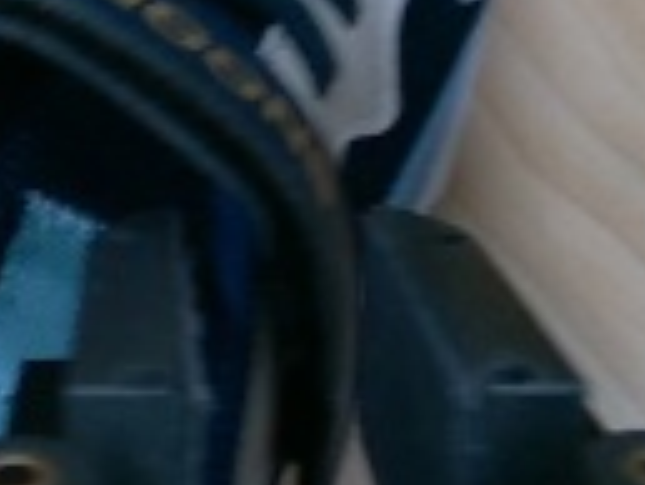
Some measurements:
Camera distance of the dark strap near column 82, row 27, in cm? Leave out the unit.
9.0

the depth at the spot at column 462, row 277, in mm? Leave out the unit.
92

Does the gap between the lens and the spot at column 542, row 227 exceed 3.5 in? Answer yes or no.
Yes.

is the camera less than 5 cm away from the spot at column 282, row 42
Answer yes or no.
No.

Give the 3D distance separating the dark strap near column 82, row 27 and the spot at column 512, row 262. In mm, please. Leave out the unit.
133

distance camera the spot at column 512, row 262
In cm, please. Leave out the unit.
20.9

